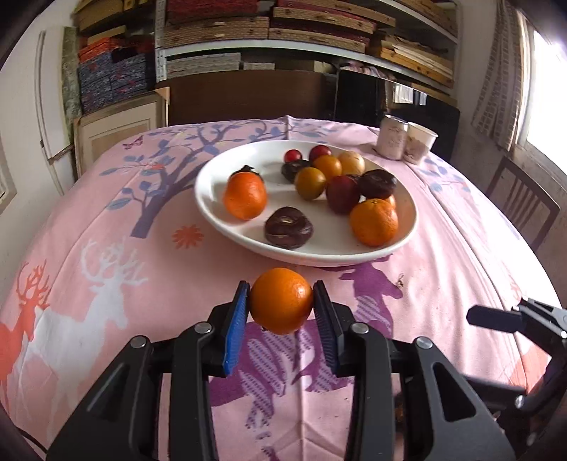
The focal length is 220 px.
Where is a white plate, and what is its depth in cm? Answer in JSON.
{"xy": [333, 245], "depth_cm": 20.2}
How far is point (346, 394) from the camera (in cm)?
11.2
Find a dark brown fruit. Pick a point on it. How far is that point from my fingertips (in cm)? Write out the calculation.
Where the fingertips would meet: pixel (280, 290), depth: about 13.1 cm
Dark brown fruit: pixel (288, 228), depth: about 18.0 cm
Ahead = object depth - fingertip depth = 18.0 - 13.1 = 4.9 cm
Right of the fingertips: about 0.7 cm
Down from the fingertips: about -3.9 cm
Distance = sqrt(ahead^2 + right^2 + down^2) = sqrt(4.9^2 + 0.7^2 + (-3.9)^2) = 6.3 cm
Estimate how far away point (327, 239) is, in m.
0.21
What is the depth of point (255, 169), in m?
0.30
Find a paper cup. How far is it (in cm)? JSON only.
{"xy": [422, 138], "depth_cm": 35.9}
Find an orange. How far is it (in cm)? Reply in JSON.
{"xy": [280, 295], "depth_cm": 10.7}
